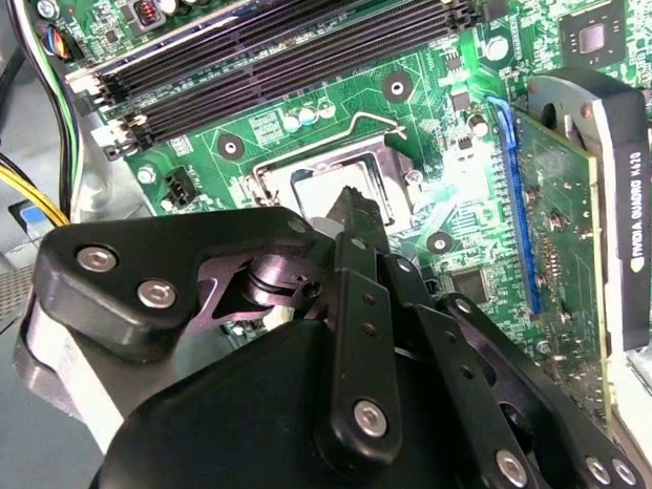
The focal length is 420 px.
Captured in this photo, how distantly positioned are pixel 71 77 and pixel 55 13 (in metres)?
0.032

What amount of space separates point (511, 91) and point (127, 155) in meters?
0.168

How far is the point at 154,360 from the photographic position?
0.072m

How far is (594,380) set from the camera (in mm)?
147

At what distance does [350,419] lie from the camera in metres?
0.061

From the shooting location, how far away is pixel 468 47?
15.6 cm

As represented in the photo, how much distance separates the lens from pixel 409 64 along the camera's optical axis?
161 mm

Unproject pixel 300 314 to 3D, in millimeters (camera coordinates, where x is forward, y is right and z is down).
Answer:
(116, -7, 19)

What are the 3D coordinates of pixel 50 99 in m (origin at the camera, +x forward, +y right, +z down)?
(0.174, -0.117, -0.062)

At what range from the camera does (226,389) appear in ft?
0.211

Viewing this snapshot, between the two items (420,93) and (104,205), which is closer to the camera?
(420,93)

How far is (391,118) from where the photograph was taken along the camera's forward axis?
17.2 centimetres

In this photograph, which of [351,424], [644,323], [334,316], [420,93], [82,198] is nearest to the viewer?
[351,424]

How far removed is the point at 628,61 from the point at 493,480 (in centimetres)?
16.5

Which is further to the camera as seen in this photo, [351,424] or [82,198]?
[82,198]

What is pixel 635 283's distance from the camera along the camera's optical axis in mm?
120

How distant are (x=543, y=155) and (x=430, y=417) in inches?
3.82

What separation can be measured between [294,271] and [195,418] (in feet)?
0.190

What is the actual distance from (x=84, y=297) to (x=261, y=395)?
32 millimetres

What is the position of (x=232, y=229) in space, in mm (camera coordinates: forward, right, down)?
(99, -22, -4)

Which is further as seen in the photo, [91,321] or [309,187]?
[309,187]

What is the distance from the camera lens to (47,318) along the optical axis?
70 mm

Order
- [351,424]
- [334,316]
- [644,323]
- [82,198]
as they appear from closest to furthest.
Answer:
[351,424] < [334,316] < [644,323] < [82,198]
